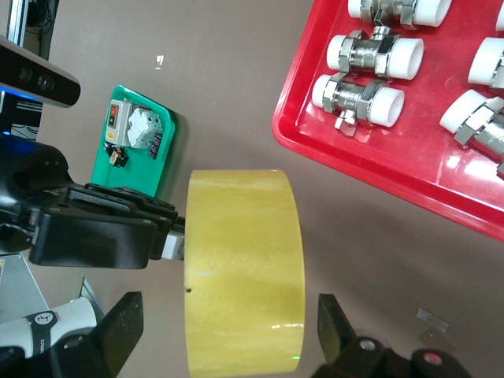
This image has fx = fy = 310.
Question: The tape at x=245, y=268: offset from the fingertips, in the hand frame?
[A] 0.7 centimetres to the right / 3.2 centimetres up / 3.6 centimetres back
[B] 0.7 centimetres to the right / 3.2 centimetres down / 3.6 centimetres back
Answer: [A] 0.7 centimetres to the right / 3.2 centimetres up / 3.6 centimetres back

